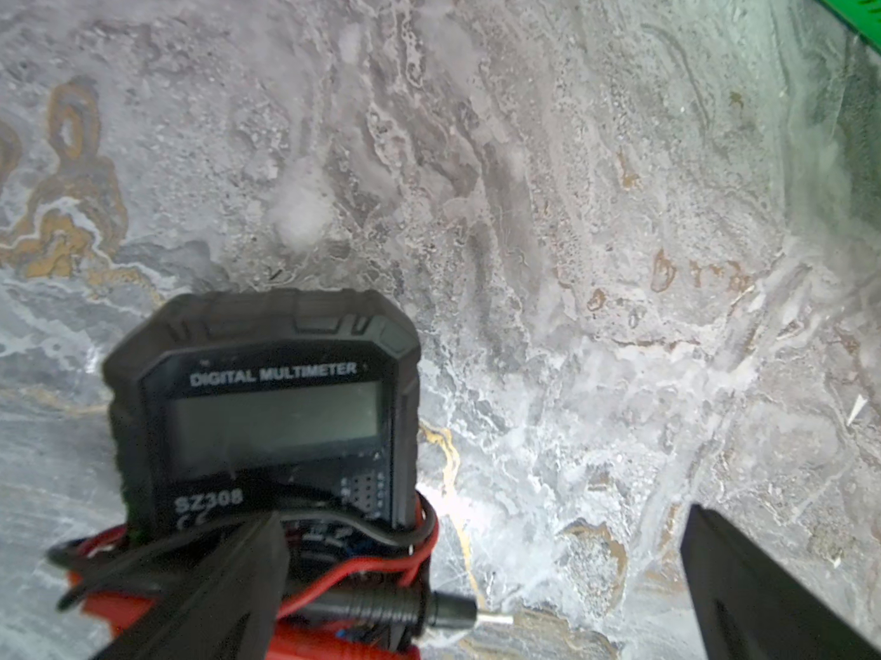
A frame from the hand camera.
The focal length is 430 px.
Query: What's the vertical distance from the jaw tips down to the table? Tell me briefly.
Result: The drop is 2.3 in.
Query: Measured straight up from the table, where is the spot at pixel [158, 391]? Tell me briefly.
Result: It's 1.8 in up.
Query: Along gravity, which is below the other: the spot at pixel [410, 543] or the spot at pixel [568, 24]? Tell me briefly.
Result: The spot at pixel [568, 24] is lower.
